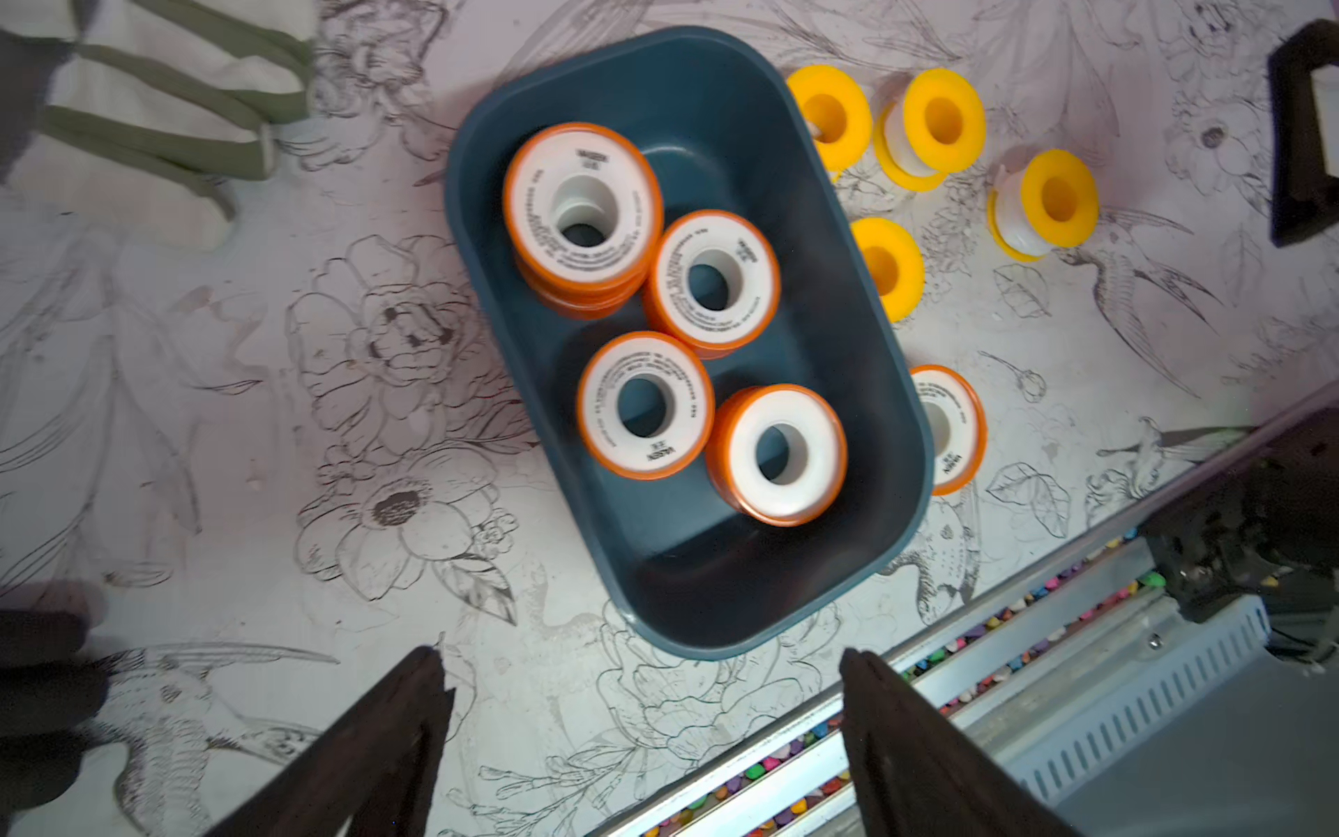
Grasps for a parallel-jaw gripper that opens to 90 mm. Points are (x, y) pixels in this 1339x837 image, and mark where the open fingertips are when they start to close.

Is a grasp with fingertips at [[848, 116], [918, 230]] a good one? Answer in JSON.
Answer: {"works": false, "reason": "slips"}

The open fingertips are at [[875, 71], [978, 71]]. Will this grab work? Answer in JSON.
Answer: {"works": false, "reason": "misses"}

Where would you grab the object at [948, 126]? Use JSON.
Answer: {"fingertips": [[884, 87], [958, 195]]}

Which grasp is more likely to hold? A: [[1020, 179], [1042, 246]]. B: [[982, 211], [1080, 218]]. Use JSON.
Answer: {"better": "B", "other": "too_narrow"}

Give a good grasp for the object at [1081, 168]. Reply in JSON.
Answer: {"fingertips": [[1007, 154], [1055, 271]]}

